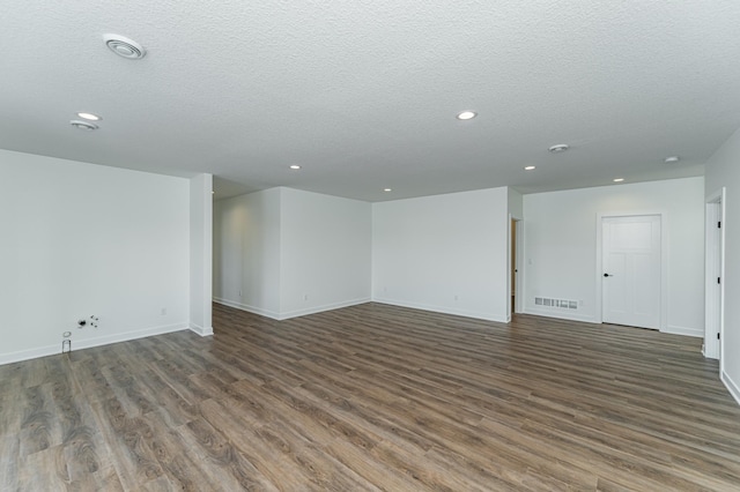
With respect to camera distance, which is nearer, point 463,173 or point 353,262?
point 463,173

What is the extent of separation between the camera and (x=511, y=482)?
1899mm

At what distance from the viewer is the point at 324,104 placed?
2.48 metres

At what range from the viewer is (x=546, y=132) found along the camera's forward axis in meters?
3.05

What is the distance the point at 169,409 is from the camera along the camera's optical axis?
2730 millimetres

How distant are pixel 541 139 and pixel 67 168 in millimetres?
5973

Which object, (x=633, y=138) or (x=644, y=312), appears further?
(x=644, y=312)

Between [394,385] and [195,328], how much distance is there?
147 inches

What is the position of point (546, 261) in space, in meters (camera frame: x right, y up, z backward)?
(3.62, -0.32, -6.44)

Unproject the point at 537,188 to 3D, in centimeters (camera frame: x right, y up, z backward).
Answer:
(323, 111, -607)

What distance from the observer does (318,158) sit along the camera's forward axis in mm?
4062

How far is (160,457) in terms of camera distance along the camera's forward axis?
2.10 m

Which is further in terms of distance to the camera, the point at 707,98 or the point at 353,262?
the point at 353,262

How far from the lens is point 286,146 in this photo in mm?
3539

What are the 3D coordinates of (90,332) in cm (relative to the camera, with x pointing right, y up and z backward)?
(-397, -123, -446)

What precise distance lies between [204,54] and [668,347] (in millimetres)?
6438

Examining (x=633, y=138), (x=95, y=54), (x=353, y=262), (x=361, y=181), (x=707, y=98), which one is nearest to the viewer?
(x=95, y=54)

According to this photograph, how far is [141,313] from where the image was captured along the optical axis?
4945 mm

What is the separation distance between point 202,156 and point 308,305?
363cm

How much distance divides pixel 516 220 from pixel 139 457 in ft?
21.7

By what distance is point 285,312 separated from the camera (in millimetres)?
6105

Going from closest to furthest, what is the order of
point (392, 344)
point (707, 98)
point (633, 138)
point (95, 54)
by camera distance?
point (95, 54), point (707, 98), point (633, 138), point (392, 344)

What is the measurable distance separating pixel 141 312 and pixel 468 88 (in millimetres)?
5537
